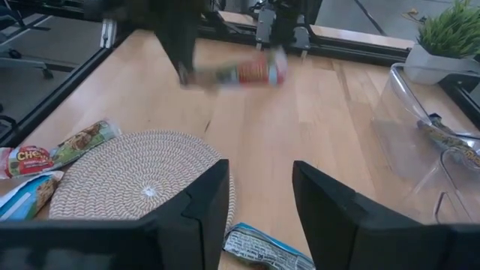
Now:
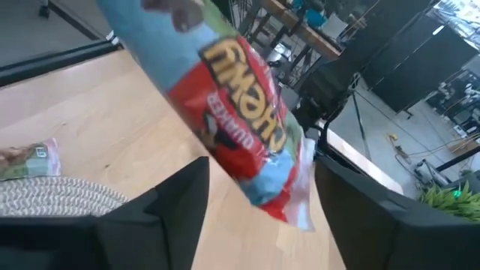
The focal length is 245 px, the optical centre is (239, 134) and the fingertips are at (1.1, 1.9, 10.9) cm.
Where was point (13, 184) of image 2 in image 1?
[100, 147]
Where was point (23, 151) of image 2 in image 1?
[94, 127]
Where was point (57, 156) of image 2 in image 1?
[114, 124]
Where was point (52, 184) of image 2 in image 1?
[122, 139]
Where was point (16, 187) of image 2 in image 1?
[103, 148]
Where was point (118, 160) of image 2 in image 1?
[154, 114]
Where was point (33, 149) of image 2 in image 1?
[99, 124]
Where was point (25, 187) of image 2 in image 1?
[108, 146]
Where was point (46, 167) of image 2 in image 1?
[112, 131]
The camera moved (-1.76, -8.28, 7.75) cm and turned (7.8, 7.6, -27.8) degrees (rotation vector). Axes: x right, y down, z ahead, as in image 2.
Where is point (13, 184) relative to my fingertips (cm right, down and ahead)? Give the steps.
Match in image 1: (100, 147)
Lens distortion: small
With the camera's turn undone = (100, 147) rotated by (-7.8, -7.6, 27.8) degrees = (58, 101)
Parallax in y = 101 − 184 = -83 px
Pixels from centre = 101 − 134 = -33 px
Depth = (focal length × move down − pixels from centre × move ahead) ÷ parallax = (245 × (-8.28) − (-33) × 7.75) ÷ (-83) = (-2028.6 − (-255.75)) ÷ (-83) = -1772.85 ÷ (-83) = 21.4 cm
Right of the camera ≈ -20.0 cm
Down from the camera ≈ 4.4 cm
From the fingertips = (right, down, depth) − fingertips = (-20.0, 4.4, 21.4) − (1.1, 1.9, 10.9) = (-21.1, 2.5, 10.5) cm
Would the fingertips close on that exact spot? no
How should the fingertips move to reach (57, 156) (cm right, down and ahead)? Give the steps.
Match in image 1: (114, 124)
Lens distortion: small
With the camera's turn undone = (114, 124) rotated by (-7.8, -7.6, 27.8) degrees = (86, 88)
Parallax in y = 88 − 156 = -68 px
Pixels from centre = 88 − 134 = -46 px
Depth = (focal length × move down − pixels from centre × move ahead) ÷ parallax = (245 × (-8.28) − (-46) × 7.75) ÷ (-68) = (-2028.6 − (-356.5)) ÷ (-68) = -1672.1 ÷ (-68) = 24.6 cm
Right of the camera ≈ -18.6 cm
Down from the camera ≈ 2.2 cm
From the fingertips = (right, down, depth) − fingertips = (-18.6, 2.2, 24.6) − (1.1, 1.9, 10.9) = (-19.7, 0.3, 13.7) cm
Would the fingertips close on that exact spot? no
